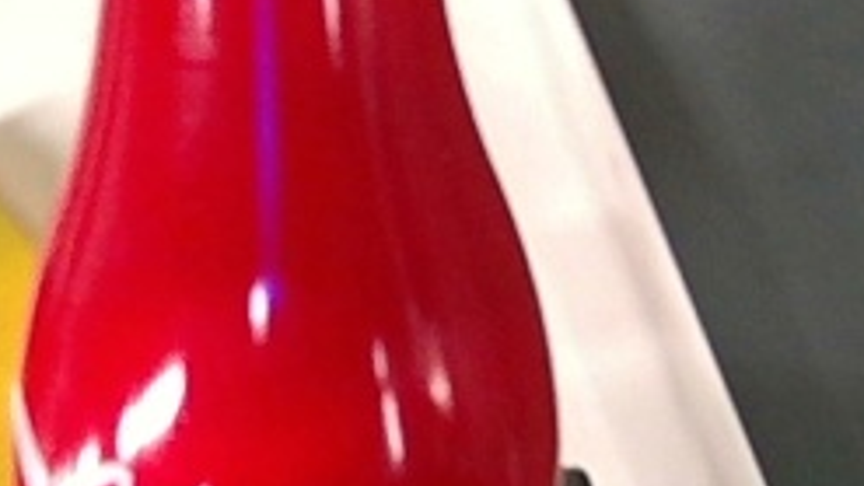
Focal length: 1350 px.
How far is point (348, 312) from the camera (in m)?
0.102
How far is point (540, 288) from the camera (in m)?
0.225
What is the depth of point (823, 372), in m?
0.218
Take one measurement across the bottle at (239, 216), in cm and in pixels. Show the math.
Physical span ≈ 3.8 cm
Edges: (57, 216), (512, 216)
Span in pixels = 512 - 57 = 455 px
